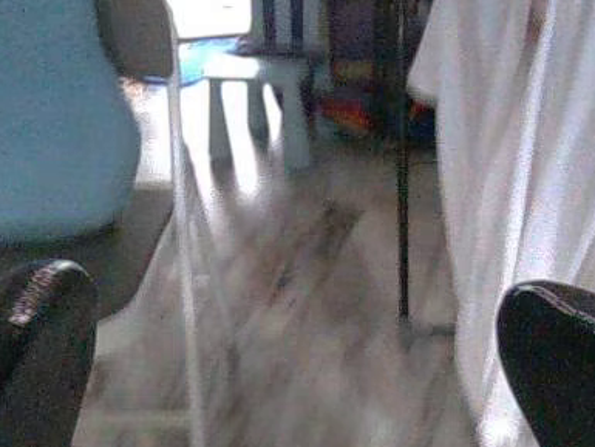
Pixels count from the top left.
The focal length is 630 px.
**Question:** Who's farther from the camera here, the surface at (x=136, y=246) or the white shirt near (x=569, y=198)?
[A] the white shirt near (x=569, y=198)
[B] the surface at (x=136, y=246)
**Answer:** B

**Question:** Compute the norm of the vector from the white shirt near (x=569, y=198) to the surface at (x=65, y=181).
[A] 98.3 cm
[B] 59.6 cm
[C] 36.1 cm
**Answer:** B

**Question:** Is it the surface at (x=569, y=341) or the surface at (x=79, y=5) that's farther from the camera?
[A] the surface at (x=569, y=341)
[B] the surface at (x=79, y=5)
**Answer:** B

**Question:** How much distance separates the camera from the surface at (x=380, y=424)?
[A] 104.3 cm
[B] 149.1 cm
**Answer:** A

